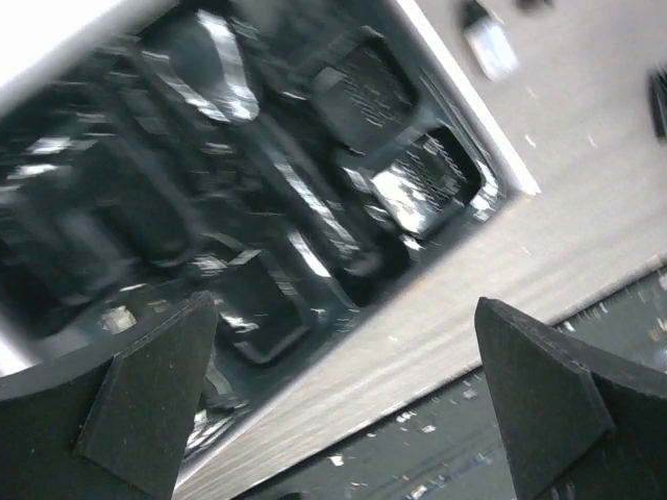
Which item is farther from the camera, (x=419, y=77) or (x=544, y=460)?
(x=419, y=77)

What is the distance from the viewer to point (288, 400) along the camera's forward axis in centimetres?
30.4

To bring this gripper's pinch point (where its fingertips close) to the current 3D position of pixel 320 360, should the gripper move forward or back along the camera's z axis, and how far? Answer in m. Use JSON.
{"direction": "forward", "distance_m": 0.106}

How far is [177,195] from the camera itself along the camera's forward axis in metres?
0.238

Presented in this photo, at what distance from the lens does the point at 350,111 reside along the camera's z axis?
9.67 inches

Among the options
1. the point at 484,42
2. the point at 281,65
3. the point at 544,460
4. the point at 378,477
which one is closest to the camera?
the point at 544,460

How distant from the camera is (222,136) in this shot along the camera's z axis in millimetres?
244

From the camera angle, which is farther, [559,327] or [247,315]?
[559,327]

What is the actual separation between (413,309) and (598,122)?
0.192 metres

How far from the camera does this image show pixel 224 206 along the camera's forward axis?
0.240 metres

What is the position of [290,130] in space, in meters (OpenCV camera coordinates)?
(-0.024, -0.066, 0.250)

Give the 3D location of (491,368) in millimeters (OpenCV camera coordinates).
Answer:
(47, 35, 132)

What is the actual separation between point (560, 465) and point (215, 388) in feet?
0.628

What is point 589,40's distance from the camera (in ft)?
1.018

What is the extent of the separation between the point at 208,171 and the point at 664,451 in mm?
225

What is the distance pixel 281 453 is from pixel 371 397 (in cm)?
7.2

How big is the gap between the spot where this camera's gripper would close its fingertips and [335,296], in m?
0.106

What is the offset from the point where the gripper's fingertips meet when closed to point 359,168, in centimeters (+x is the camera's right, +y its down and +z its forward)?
(1.1, -6.4, 9.9)

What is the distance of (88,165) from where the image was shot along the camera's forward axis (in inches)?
9.55

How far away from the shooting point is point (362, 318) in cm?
25.9

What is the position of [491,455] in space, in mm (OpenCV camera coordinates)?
(117, 152, 326)

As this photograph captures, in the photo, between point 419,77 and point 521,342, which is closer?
point 521,342

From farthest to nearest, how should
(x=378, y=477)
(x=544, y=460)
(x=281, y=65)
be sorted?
(x=378, y=477) > (x=281, y=65) > (x=544, y=460)

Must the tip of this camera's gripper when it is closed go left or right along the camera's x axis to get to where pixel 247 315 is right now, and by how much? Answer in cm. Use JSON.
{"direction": "left", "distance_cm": 5.1}

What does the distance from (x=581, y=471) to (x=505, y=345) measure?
0.042m

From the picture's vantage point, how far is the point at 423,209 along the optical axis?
0.842 feet

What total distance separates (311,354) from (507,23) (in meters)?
0.256
